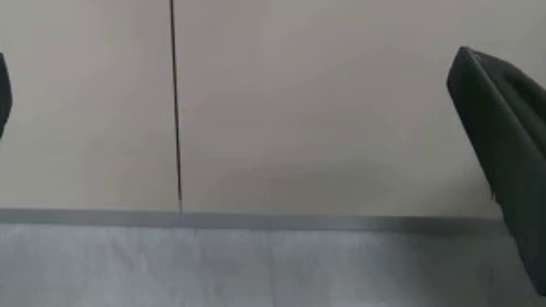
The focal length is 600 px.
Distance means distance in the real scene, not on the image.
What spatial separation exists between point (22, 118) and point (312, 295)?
0.427 metres

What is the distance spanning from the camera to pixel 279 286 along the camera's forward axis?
80.0cm

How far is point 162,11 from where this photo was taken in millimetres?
499

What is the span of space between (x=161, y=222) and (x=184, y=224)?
0.033m

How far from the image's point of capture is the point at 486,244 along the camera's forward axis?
0.875 meters

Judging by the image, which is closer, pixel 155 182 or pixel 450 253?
pixel 155 182

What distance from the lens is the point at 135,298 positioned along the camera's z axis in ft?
2.515

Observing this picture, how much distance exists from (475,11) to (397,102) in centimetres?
11.6

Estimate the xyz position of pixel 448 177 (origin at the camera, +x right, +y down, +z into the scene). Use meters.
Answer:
(0.188, 0.024, 0.695)

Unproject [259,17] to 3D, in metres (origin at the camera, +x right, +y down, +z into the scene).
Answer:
(-0.013, -0.118, 0.511)

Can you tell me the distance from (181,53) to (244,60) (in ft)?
0.193

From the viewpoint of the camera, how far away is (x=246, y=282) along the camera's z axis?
797mm

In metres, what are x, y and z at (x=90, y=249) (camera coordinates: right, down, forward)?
(-0.247, 0.129, 0.794)

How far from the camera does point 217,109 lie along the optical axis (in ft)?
1.940

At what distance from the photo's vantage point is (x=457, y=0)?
51.3 centimetres

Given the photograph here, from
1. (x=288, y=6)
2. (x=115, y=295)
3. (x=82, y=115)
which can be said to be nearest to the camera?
(x=288, y=6)

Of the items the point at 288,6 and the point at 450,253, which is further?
the point at 450,253

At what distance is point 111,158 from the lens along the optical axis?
642mm

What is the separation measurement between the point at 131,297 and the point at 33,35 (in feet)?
1.276

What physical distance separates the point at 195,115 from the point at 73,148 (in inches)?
5.68

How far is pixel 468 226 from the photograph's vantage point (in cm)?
87.1

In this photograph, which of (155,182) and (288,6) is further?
(155,182)

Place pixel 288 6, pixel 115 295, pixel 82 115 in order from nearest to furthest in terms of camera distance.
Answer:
pixel 288 6 → pixel 82 115 → pixel 115 295
